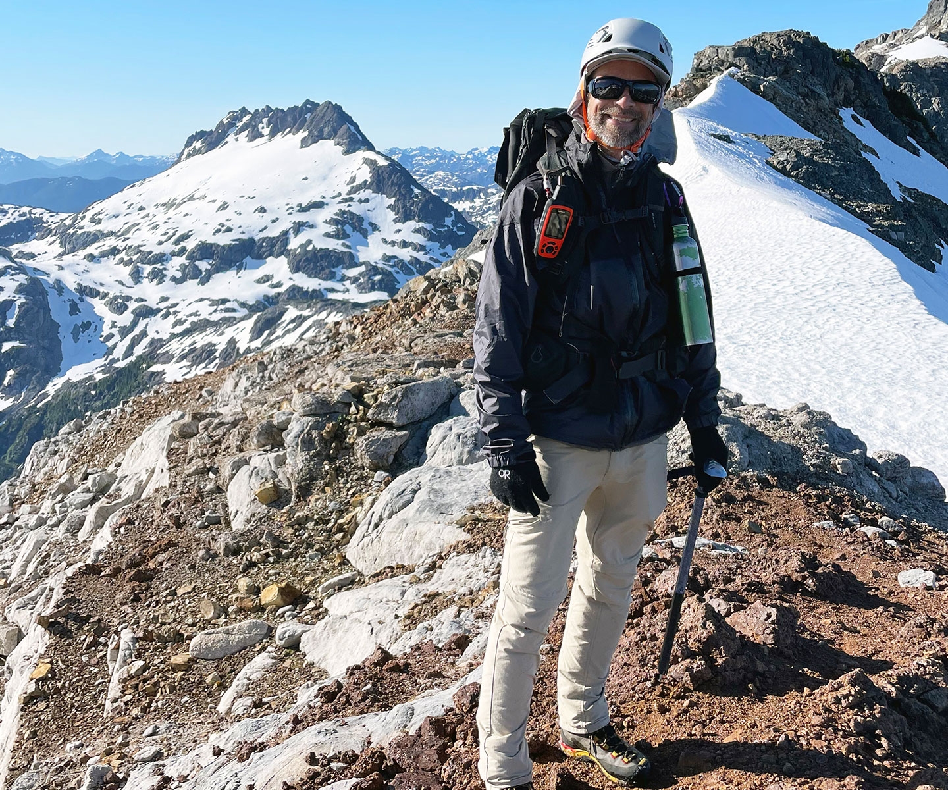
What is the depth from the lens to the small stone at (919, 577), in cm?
666.0
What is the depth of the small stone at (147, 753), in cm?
628.1
